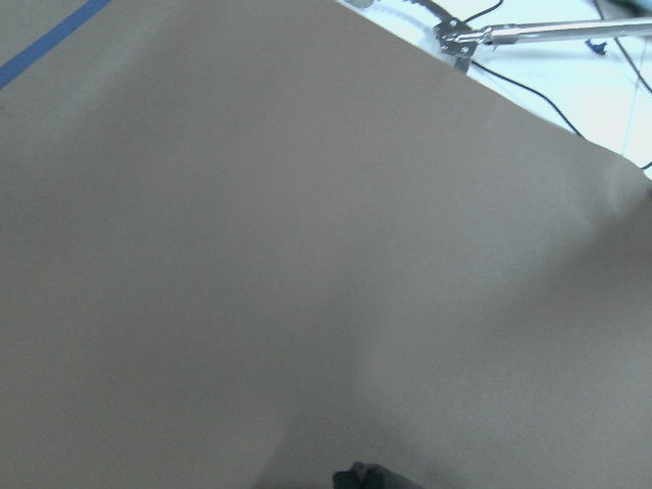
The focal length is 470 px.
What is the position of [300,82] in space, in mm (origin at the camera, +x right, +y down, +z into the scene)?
(-20, -127, 363)

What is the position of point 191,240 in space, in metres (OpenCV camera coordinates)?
(-0.079, -0.004, 0.275)

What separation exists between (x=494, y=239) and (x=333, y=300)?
0.12m

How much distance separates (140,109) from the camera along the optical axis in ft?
1.04

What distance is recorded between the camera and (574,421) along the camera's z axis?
26.4cm

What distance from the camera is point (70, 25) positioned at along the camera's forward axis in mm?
341

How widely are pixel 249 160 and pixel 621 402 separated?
0.892ft

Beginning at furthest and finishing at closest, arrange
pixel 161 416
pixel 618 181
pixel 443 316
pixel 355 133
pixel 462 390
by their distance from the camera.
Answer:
pixel 618 181 > pixel 355 133 > pixel 443 316 > pixel 462 390 > pixel 161 416

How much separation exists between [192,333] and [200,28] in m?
0.25

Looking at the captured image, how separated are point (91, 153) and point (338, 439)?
8.77 inches

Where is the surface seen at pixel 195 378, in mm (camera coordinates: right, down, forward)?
(-65, 65, 236)

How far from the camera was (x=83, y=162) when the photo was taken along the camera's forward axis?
28.7 cm

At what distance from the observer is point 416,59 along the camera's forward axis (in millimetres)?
408

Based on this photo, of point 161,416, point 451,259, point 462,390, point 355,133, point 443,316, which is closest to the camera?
point 161,416

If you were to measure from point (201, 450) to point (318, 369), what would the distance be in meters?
0.07

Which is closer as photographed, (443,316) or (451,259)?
(443,316)

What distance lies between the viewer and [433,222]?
318mm

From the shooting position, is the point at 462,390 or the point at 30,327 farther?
the point at 462,390

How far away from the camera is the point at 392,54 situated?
0.41m

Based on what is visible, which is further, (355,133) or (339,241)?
(355,133)

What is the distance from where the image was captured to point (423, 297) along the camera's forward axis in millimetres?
286

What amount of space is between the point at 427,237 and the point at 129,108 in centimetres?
21.5

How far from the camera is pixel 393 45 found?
0.41m
